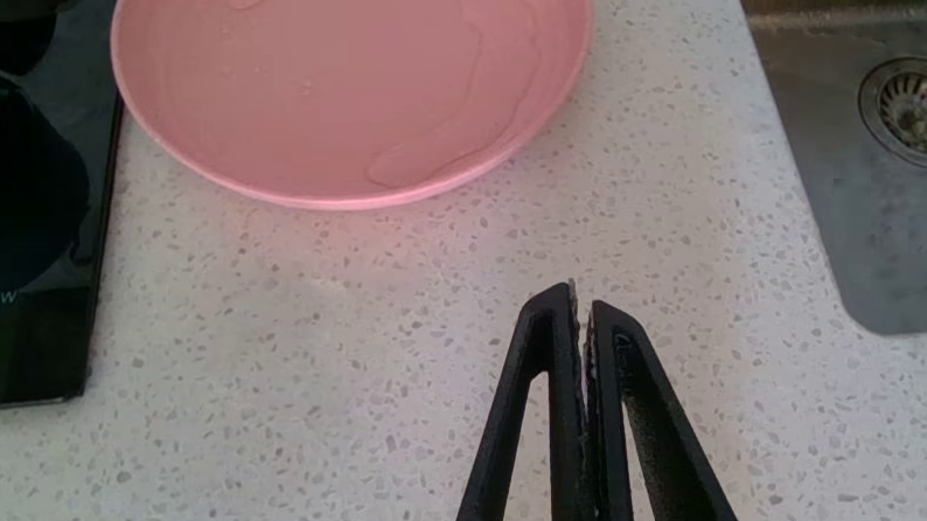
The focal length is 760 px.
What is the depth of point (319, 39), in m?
0.355
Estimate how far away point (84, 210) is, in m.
0.314
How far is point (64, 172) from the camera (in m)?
0.322
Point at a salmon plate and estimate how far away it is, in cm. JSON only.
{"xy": [352, 51], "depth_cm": 35.2}
